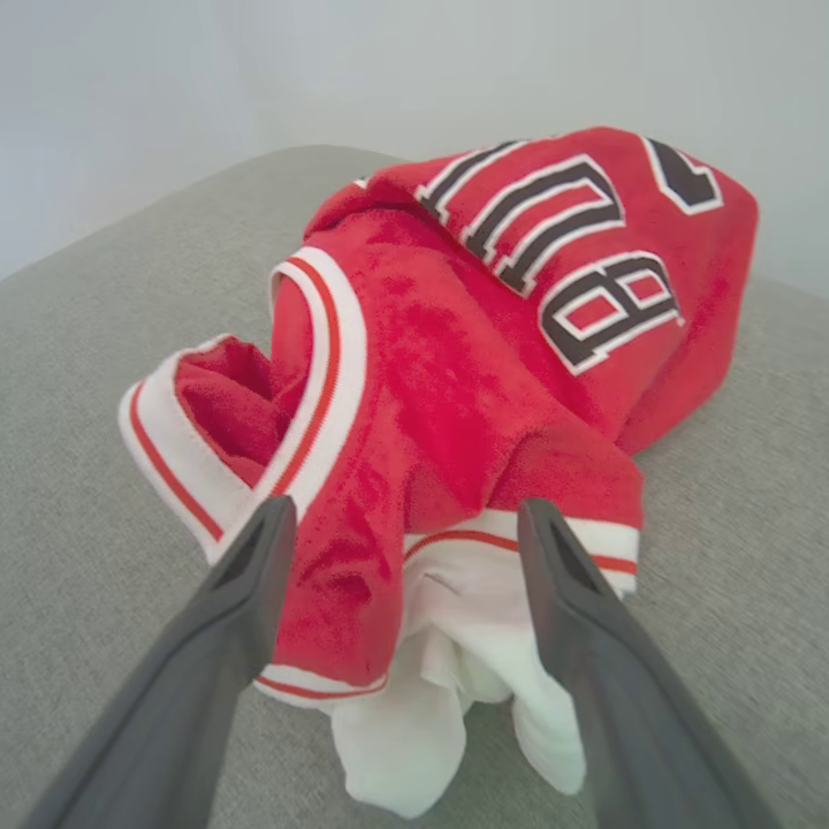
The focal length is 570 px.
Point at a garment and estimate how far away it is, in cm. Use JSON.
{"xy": [470, 369], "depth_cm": 15.6}
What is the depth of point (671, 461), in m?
0.229
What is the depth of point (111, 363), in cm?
31.7
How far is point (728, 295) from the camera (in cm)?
20.2
